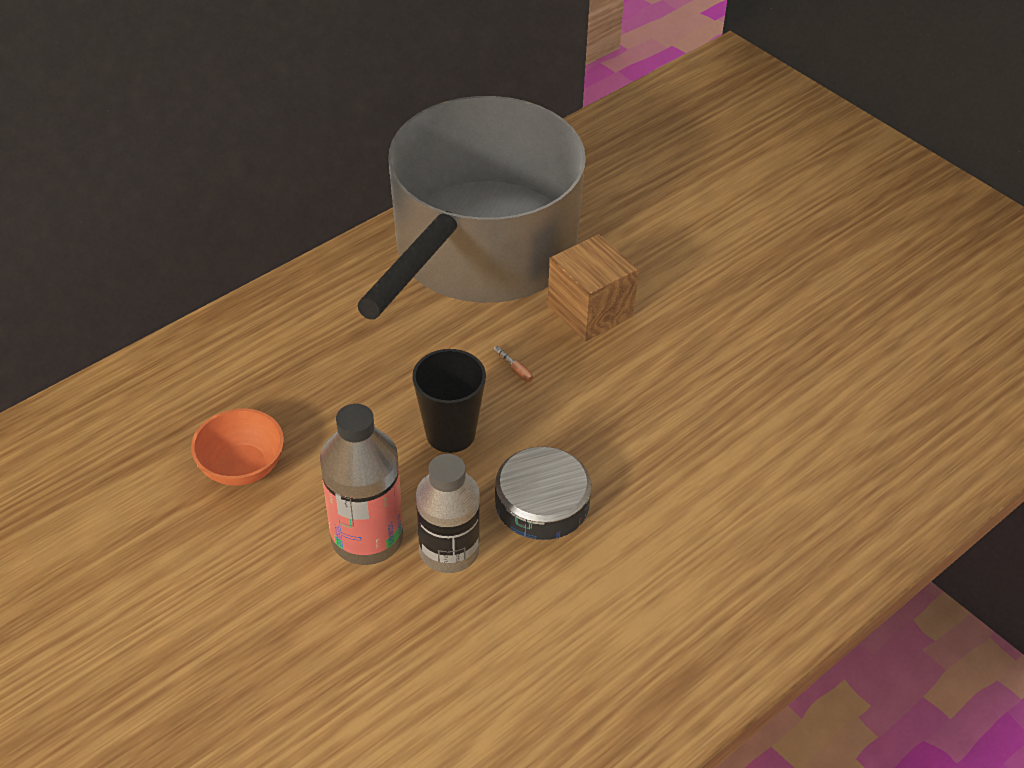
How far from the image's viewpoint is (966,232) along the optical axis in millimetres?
1509

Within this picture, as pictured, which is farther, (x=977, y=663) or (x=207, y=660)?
(x=977, y=663)

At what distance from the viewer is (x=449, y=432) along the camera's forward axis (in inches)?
49.63

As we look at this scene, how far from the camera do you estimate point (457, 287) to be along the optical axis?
55.66 inches

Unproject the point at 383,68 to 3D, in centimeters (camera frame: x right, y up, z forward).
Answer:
(-16.6, 40.8, 178.8)

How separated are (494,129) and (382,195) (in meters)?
0.46

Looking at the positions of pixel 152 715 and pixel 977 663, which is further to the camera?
pixel 977 663

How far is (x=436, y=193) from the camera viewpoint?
153.4cm

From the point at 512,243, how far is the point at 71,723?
1.971 feet

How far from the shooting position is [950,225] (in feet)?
4.98

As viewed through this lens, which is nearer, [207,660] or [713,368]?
[207,660]

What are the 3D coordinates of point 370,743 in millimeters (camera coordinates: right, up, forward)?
(-111, -283, 1089)

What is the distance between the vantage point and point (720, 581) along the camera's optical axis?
119.7 cm

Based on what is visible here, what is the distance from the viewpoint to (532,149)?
4.928 feet

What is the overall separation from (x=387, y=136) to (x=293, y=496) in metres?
0.76

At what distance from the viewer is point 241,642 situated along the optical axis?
3.768 feet

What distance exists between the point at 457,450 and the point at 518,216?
0.24 meters
